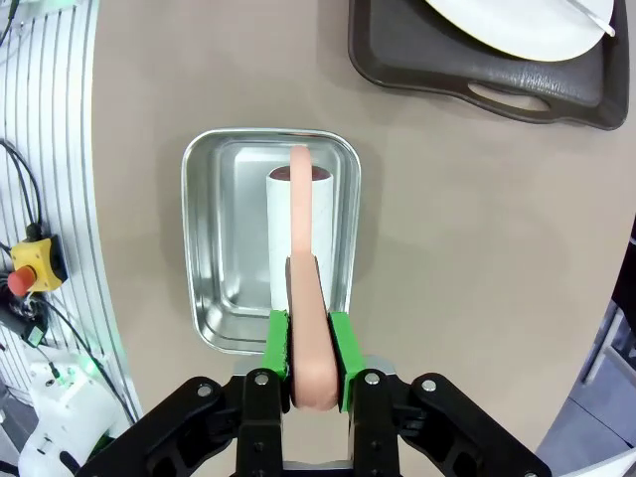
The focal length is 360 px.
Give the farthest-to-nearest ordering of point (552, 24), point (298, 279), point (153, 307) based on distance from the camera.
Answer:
point (153, 307) → point (552, 24) → point (298, 279)

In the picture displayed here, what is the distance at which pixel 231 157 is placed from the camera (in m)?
0.290

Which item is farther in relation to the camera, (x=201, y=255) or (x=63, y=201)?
(x=63, y=201)

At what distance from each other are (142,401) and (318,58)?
434 millimetres

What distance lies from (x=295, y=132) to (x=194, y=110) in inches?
4.26

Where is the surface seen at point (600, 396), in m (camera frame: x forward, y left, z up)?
(1.366, -1.492, -0.795)

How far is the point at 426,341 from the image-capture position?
353 mm

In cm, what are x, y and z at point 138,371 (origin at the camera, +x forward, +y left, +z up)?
(37.3, 21.3, -14.8)

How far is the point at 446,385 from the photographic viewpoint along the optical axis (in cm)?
10.1

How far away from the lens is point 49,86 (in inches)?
15.29

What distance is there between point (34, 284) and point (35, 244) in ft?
0.211

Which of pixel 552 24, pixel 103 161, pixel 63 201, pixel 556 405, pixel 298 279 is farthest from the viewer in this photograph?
pixel 63 201

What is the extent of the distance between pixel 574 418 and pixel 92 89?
2187mm

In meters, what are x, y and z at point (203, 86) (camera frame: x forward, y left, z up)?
(0.272, 0.097, 0.133)

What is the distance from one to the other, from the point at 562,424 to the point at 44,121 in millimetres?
2242

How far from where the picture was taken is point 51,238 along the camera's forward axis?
451 mm

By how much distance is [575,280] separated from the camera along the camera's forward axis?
0.331 meters

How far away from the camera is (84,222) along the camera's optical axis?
463 mm

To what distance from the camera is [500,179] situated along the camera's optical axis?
29.6 cm

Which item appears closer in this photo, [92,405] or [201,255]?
[201,255]

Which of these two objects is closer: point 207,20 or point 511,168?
point 207,20

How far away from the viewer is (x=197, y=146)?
0.240 meters

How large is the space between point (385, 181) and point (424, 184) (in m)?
0.035
